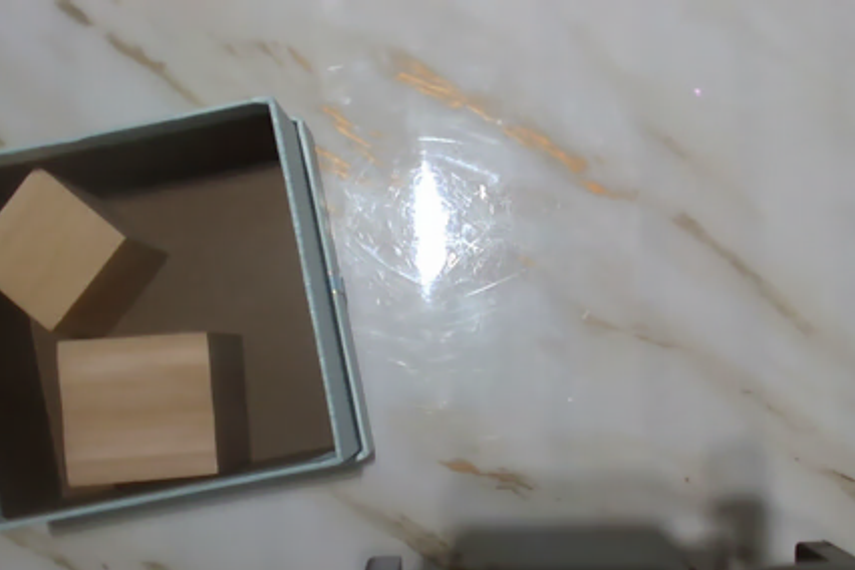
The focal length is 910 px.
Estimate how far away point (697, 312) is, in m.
0.426
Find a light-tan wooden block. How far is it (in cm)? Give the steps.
Position in the image: (55, 253)
Opposite edges: (0, 211), (125, 308)
Size in pixels = sqrt((125 - 0)^2 + (308 - 211)^2) = 158 px
Real size: about 6.5 cm
Depth = focal length * real size / size in pixels = 910 * 6.5 / 158 = 37.4 cm
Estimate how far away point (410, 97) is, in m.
0.426
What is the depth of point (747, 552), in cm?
42.6
